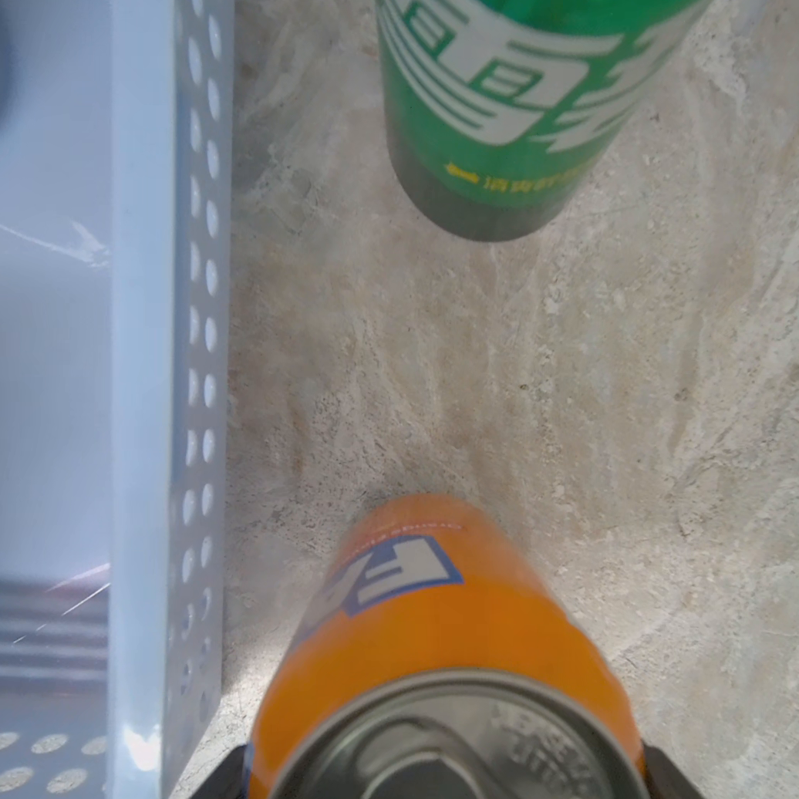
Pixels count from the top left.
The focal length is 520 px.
Operator: does the orange can at (446, 751) fall within 0.08 m of gripper tips
Robot: Yes
Operator: What distance is the green aluminium soda can at (518, 67) from the robot's fingertips? Give it in meters. A rough figure will do.
Robot: 0.11
